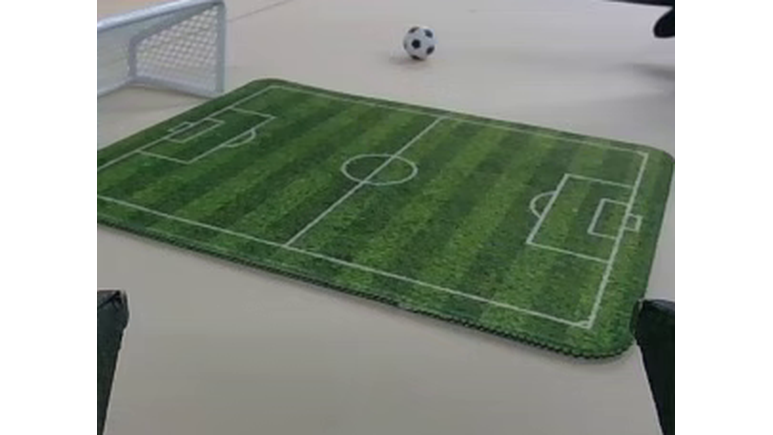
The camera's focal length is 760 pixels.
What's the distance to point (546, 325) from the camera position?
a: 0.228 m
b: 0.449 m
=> a: 0.228 m
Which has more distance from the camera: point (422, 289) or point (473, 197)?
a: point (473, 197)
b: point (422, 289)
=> a: point (473, 197)
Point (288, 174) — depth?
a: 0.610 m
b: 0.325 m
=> b: 0.325 m
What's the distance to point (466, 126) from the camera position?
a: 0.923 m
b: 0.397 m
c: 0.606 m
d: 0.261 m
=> b: 0.397 m
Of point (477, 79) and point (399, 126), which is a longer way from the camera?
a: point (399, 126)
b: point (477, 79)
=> b: point (477, 79)
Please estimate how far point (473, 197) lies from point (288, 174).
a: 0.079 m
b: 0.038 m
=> a: 0.079 m
